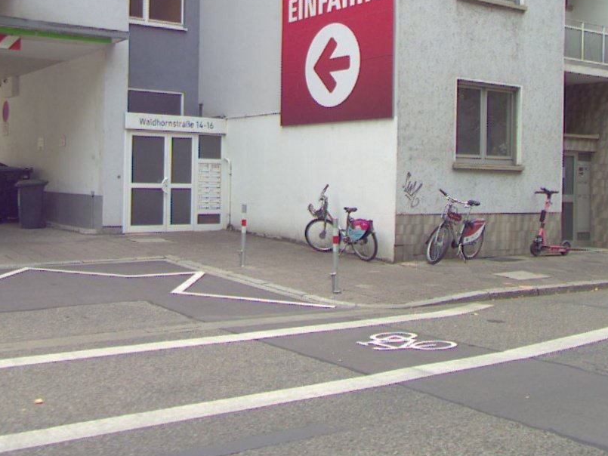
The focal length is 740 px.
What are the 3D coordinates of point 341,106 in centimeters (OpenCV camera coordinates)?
(62, -208, 1345)

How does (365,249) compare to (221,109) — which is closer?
(365,249)

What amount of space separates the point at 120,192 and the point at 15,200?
2.73 m

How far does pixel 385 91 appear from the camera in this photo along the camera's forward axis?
498 inches

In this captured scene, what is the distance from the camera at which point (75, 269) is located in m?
10.3

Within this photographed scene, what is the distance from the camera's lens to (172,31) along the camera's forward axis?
55.4 ft

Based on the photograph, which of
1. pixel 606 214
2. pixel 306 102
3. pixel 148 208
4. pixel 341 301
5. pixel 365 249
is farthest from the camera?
pixel 606 214

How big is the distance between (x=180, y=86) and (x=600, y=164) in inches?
371

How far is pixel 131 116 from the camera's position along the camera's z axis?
15.0m

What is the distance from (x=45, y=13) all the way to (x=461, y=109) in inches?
358

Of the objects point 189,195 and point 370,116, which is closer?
point 370,116

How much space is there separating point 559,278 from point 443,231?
5.98 feet

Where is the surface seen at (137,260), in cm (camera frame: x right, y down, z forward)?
(-266, 50, 1164)

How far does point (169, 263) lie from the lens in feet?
37.7

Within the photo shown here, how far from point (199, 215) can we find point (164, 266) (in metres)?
5.57

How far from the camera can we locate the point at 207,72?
16.9m

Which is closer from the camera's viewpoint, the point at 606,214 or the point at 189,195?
the point at 189,195

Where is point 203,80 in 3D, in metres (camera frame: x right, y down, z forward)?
(-2.34, -3.31, 17.06)

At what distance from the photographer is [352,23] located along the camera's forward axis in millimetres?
13155

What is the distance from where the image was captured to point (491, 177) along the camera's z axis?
14.4 meters

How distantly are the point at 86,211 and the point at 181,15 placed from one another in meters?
5.22

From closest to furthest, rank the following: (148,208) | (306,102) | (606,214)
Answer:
(306,102), (148,208), (606,214)

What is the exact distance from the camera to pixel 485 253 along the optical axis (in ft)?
44.5
